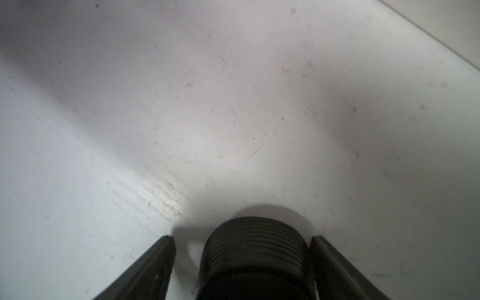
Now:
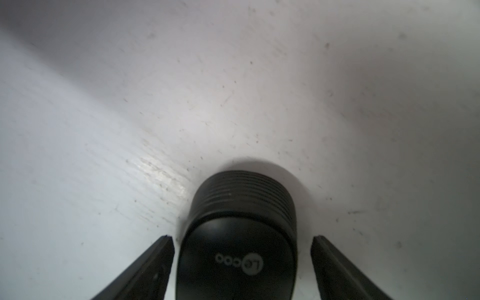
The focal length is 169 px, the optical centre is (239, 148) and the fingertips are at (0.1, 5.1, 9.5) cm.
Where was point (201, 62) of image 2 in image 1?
[234, 113]
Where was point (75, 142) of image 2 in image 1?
[96, 181]
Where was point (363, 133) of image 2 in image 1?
[387, 194]
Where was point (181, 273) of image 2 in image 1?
out of view
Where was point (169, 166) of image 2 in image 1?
[192, 213]
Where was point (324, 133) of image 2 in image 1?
[349, 192]
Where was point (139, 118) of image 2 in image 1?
[167, 162]
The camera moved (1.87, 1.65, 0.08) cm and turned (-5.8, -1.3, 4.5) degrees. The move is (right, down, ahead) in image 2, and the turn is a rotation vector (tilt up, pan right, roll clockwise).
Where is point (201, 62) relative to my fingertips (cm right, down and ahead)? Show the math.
Match in image 1: (234, 113)
Lens distortion: small
Without the rotation = (234, 113) rotated by (5.8, 1.3, -4.5) degrees = (234, 95)
Shift in x = 234 - 201 = 33 px
Pixels from centre = 234 - 239 = -5 px
Depth = (focal length * move right - pixels from centre * move ahead) / shift = (169 * 1.87 - (-5) * 0.08) / 33 = (316.03 - (-0.4)) / 33 = 316.43 / 33 = 9.6 cm
Right of the camera: about -2.2 cm
Down from the camera: about -4.6 cm
Offset = (right, down, depth) - fingertips = (-2.2, -4.6, 9.6) - (0.1, 5.1, 9.5) = (-2.3, -9.7, 0.1) cm
Is that point where the fingertips would close? no
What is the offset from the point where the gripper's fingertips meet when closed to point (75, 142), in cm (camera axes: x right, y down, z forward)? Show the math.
Match in image 1: (96, 181)
Lens distortion: small
Without the rotation = (96, 181) rotated by (5.8, 1.3, -4.5) degrees = (107, 174)
Shift in x = 107 - 75 = 32 px
Pixels from centre = 107 - 239 = -132 px
Depth = (focal length * move right - pixels from centre * move ahead) / shift = (169 * 1.87 - (-132) * 0.08) / 32 = (316.03 - (-10.56)) / 32 = 326.59 / 32 = 10.2 cm
Right of the camera = (x - centre x) * depth / focal length = (75 - 239) * 10.2 / 169 = -9.9 cm
Down from the camera = (y - centre y) * depth / focal length = (142 - 148) * 10.2 / 169 = -0.4 cm
Offset = (right, down, depth) - fingertips = (-9.9, -0.4, 10.2) - (0.1, 5.1, 9.5) = (-10.0, -5.5, 0.7) cm
Is that point where the fingertips would close? no
